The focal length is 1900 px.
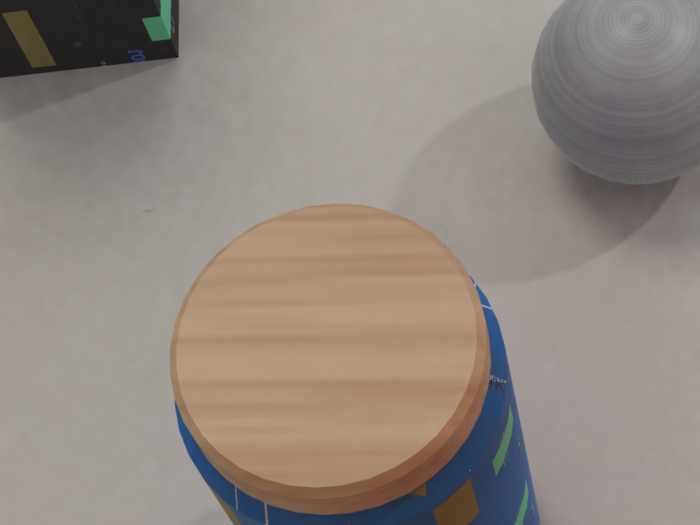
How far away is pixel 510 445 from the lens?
46.6cm

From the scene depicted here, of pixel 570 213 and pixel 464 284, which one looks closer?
pixel 464 284

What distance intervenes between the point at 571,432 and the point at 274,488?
178 millimetres

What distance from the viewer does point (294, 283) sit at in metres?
0.444

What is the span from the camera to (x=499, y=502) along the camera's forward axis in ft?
1.558

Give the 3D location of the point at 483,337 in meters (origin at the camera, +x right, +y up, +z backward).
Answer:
(0.030, -0.017, -0.432)

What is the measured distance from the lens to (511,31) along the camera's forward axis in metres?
0.646

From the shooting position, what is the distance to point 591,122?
569mm

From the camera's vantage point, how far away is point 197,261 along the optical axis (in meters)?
0.626

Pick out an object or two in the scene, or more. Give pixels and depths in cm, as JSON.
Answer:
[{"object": "ball", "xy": [622, 87], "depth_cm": 56.1}]

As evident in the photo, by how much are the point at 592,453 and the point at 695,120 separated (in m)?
0.105

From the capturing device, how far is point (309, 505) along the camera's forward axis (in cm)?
42.7

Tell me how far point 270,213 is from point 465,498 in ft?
0.666

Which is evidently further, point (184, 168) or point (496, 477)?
point (184, 168)

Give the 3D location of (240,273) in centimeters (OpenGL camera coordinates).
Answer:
(-2.6, -0.3, -44.7)

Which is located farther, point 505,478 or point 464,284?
point 505,478

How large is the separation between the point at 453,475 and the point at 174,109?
0.254 m

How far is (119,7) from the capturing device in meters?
0.633
